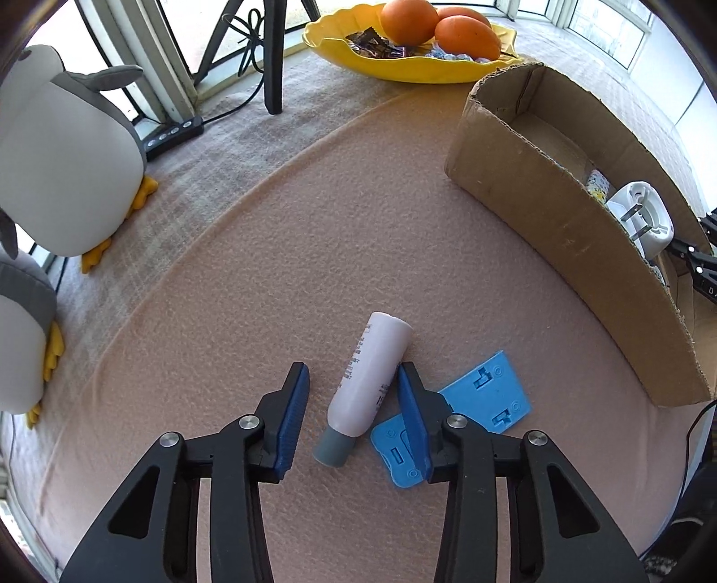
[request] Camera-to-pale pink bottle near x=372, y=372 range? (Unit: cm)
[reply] From the viewpoint of this photo, the pale pink bottle near x=372, y=372 is 11.1 centimetres away.
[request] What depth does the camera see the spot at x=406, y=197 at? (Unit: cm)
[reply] In camera coordinates, the spot at x=406, y=197 has a depth of 15.5 centimetres.
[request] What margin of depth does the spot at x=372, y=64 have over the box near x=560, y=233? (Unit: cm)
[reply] Seen from the camera, the spot at x=372, y=64 lies further off than the box near x=560, y=233 by about 3.8 centimetres.
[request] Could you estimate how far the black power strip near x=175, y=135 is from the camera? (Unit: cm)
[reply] The distance from the camera to the black power strip near x=175, y=135 comes out to 18.3 centimetres.
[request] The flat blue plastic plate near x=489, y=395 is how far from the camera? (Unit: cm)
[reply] The z-distance from the camera to the flat blue plastic plate near x=489, y=395 is 11.4 centimetres.
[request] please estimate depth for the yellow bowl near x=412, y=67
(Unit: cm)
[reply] The range from the camera to the yellow bowl near x=412, y=67 is 14.5 centimetres.
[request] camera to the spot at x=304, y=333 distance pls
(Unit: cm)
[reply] The distance from the camera to the spot at x=304, y=333 is 13.4 centimetres.
